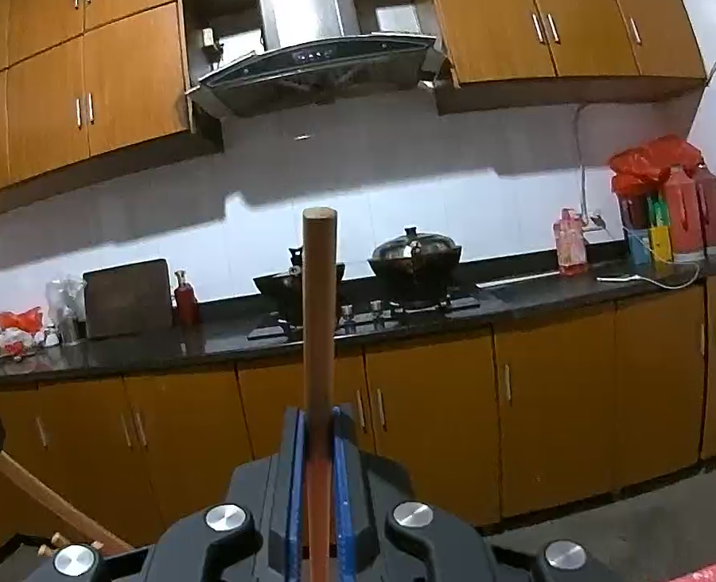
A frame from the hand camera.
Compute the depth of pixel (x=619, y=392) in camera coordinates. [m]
1.397
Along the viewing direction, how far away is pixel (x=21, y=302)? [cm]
198.8
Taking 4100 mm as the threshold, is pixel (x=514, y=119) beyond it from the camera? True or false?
False.
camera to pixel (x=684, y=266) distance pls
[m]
1.479
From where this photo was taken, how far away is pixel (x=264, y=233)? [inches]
76.5
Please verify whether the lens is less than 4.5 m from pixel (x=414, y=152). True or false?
True.
